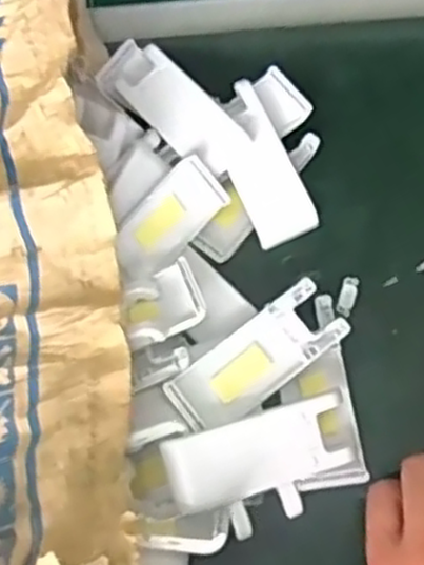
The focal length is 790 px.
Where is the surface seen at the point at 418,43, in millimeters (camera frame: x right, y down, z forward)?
(136, -158, 518)

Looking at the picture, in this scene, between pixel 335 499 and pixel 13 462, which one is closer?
pixel 13 462

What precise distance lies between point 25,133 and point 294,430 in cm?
22.2

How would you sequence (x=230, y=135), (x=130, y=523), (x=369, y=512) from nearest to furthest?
(x=130, y=523), (x=369, y=512), (x=230, y=135)

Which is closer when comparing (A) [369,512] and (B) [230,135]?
(A) [369,512]

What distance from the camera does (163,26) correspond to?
0.57 metres

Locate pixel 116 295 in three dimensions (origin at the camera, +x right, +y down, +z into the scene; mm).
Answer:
(-52, 7, 426)

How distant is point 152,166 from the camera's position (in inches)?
18.44

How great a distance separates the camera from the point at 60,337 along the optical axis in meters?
0.42

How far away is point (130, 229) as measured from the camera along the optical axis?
0.46m

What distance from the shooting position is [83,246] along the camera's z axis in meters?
0.43

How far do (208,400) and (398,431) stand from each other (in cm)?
10.9

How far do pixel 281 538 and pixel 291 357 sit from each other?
9.5 centimetres

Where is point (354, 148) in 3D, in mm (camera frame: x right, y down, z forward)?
(90, -85, 499)

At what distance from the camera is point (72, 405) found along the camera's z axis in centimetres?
39.1

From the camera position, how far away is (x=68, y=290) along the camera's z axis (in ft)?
1.42

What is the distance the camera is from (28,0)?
45.5cm

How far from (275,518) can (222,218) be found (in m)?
0.17

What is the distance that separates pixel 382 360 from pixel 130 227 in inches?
6.52

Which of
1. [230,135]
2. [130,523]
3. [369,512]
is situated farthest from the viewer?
[230,135]

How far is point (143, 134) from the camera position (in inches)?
19.05

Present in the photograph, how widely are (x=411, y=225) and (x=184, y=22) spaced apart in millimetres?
227

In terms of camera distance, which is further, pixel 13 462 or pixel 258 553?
pixel 258 553
